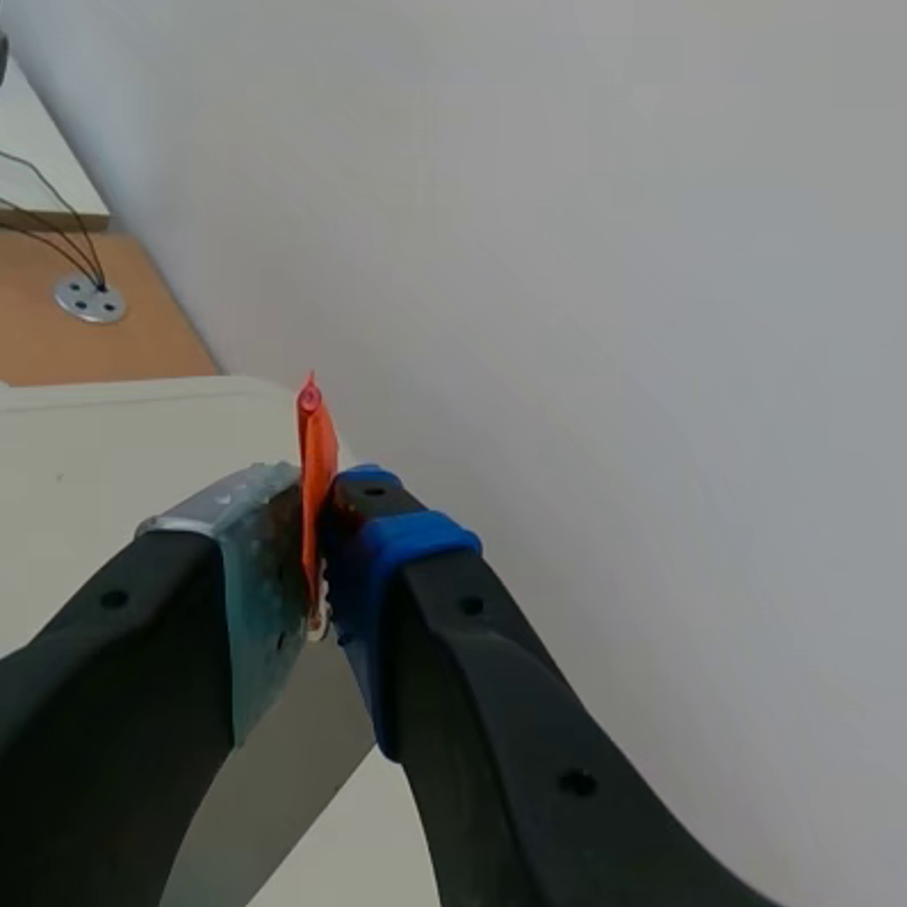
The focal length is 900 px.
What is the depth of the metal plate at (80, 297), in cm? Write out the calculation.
Physical span ≈ 7.5 cm
Edge pixels: (55, 286), (123, 313)
Span in pixels = √((123 − 55)² + (313 − 286)²) = 73 px
Distance = focal length × physical span / span in pixels = 900 × 7.5 / 73 = 92.5 cm
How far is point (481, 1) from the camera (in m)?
0.644
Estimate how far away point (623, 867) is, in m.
0.057
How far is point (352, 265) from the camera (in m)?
0.792
